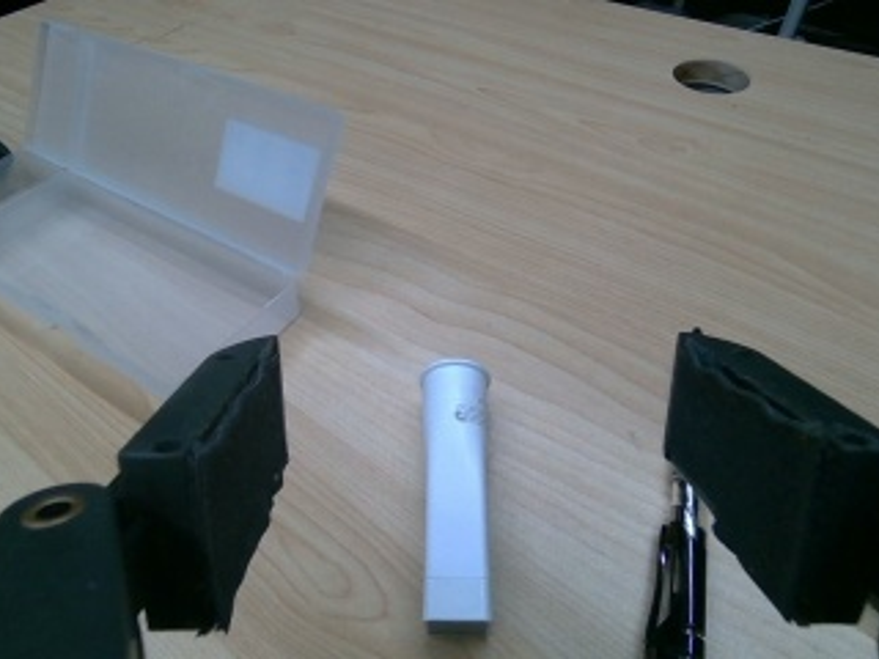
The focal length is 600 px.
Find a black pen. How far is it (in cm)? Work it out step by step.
Pixel: (679, 583)
Edge pixels: (657, 567), (704, 567)
Span in pixels = 704 - 657 = 47 px
True span: about 1.4 cm
Distance from the camera = focal length * true span / span in pixels = 600 * 1.4 / 47 = 17.9 cm
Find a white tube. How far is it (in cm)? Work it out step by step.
Pixel: (457, 495)
Edge pixels: (428, 497), (488, 496)
Span in pixels = sqrt((488 - 428)^2 + (497 - 496)^2) = 60 px
True span: about 1.9 cm
Distance from the camera = focal length * true span / span in pixels = 600 * 1.9 / 60 = 19.0 cm
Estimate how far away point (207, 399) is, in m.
0.08
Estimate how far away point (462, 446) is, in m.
0.20
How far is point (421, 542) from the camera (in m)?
0.20
